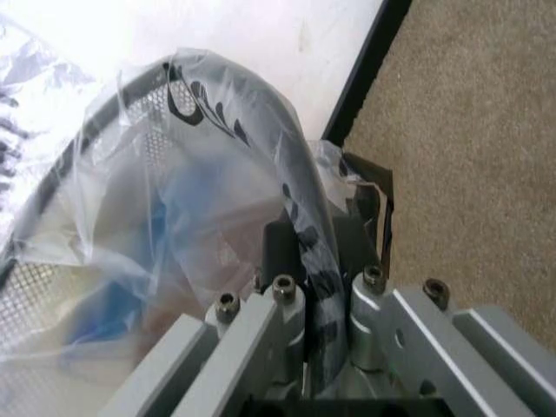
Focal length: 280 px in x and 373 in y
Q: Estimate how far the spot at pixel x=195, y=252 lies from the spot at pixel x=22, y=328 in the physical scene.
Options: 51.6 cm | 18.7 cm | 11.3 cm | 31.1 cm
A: 11.3 cm
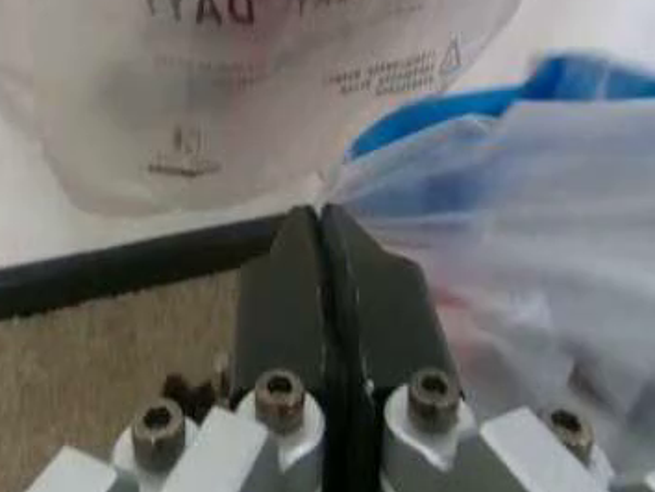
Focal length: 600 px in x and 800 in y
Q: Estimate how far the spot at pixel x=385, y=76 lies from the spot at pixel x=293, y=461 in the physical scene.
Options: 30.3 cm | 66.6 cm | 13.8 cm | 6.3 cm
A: 30.3 cm
